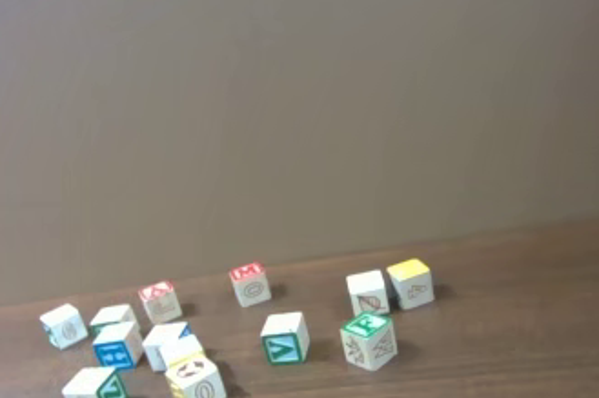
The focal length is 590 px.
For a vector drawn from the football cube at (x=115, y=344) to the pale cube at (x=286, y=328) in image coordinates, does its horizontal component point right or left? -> right
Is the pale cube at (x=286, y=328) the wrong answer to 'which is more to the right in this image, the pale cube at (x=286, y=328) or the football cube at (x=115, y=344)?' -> no
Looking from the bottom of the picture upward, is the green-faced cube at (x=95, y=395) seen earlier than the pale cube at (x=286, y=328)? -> yes
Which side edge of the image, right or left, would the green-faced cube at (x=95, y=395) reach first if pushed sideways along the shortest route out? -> left
